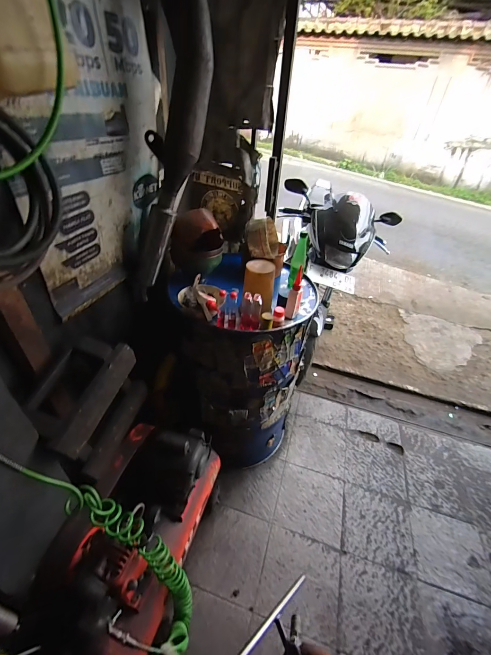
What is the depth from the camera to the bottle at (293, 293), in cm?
100.9
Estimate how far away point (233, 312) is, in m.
0.925
